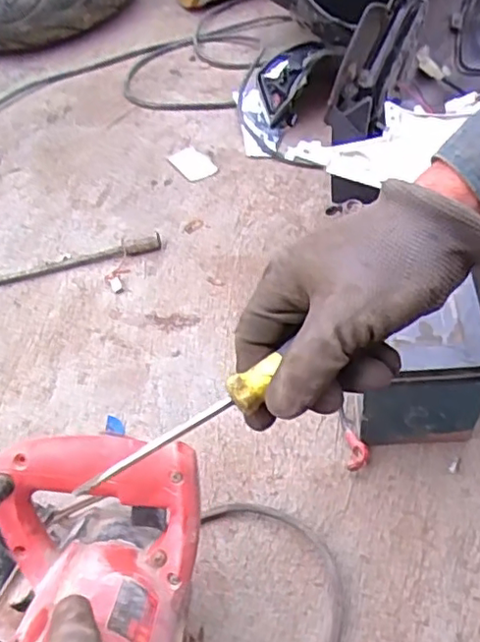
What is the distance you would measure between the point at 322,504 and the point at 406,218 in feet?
1.104

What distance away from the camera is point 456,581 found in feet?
1.645

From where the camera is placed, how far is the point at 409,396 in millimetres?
495

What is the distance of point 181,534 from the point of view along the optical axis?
1.299 ft

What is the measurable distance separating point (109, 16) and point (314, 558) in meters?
0.899

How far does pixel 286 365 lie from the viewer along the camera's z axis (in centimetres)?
30.6

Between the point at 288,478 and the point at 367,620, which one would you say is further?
the point at 288,478

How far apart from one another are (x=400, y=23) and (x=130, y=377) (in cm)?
48.7

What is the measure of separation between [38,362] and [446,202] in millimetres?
520

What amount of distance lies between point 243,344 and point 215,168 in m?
0.515

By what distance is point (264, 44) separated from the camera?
966 millimetres

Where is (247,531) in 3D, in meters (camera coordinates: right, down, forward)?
(0.007, 0.188, 0.550)

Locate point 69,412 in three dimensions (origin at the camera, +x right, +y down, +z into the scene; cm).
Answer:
(-17.9, 9.6, 64.4)

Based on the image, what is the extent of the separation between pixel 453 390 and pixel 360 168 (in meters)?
0.242

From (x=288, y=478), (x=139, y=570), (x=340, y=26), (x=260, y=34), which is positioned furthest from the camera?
(x=260, y=34)

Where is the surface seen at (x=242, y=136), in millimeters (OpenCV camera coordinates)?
(4, -245, 837)

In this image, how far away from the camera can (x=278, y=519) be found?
544 millimetres

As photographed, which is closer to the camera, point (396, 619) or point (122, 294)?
point (396, 619)

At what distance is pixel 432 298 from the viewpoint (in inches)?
11.76

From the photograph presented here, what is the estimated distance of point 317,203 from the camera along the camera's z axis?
76.8 centimetres

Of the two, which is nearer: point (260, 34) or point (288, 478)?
point (288, 478)

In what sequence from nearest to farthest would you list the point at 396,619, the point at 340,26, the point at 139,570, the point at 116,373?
1. the point at 139,570
2. the point at 396,619
3. the point at 116,373
4. the point at 340,26

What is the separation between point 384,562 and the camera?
1.698ft
